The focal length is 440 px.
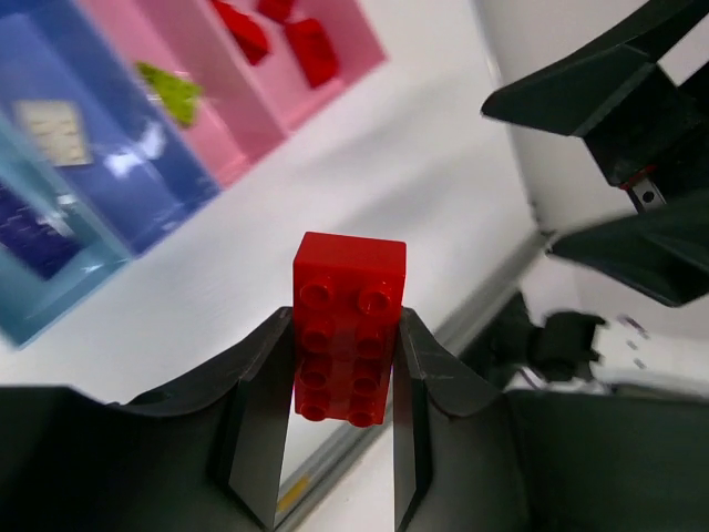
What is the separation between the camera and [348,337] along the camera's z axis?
0.13 meters

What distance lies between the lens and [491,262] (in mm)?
650

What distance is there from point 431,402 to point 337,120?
430mm

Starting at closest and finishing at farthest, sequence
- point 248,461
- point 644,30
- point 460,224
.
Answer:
point 248,461
point 644,30
point 460,224

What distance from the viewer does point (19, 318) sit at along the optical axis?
26.7 centimetres

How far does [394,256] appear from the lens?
0.419 ft

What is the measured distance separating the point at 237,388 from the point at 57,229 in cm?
26.8

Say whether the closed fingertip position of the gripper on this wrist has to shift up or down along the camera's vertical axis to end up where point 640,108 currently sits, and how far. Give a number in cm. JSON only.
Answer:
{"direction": "up", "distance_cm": 10.1}

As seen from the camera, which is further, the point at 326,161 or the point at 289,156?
the point at 326,161

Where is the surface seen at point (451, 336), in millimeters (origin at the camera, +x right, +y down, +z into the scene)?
(129, 89, 581)

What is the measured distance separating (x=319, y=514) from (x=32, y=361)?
0.943ft

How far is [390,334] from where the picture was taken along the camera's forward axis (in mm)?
130

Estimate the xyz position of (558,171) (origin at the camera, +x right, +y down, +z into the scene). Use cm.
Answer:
(34.9, -16.9, 74.0)

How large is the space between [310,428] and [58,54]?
1.196ft

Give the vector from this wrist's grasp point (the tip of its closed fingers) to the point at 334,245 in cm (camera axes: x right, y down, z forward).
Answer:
(0.0, -2.4, -1.9)

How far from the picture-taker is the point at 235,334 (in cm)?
37.5

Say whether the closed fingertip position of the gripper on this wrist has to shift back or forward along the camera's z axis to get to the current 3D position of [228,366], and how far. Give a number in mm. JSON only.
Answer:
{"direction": "back", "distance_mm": 57}

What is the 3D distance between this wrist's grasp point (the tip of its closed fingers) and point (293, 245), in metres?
0.28

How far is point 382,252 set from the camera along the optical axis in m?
0.13

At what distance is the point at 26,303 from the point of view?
0.904 ft

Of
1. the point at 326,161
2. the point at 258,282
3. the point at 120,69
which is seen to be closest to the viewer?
the point at 120,69

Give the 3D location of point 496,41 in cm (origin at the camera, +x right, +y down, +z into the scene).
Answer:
(23.3, -37.4, 70.6)

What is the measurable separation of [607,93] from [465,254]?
1.268ft

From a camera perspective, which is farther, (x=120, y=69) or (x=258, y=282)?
(x=258, y=282)

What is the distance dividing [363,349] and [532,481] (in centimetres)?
9.9

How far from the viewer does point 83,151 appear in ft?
0.94

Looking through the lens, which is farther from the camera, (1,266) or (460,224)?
(460,224)
